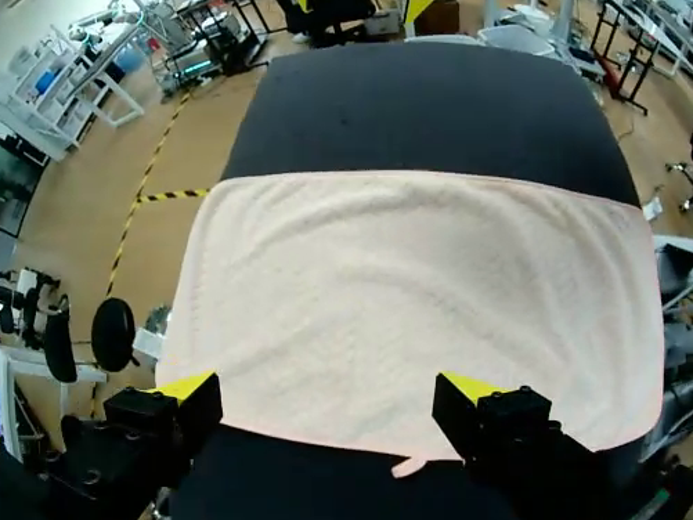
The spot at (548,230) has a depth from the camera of 11.6 inches.
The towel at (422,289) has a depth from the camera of 12.0 inches.
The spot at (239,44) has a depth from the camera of 68.7 inches.
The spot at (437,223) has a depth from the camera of 12.8 inches.
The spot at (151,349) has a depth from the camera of 12.5 inches.
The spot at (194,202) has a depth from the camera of 54.7 inches.
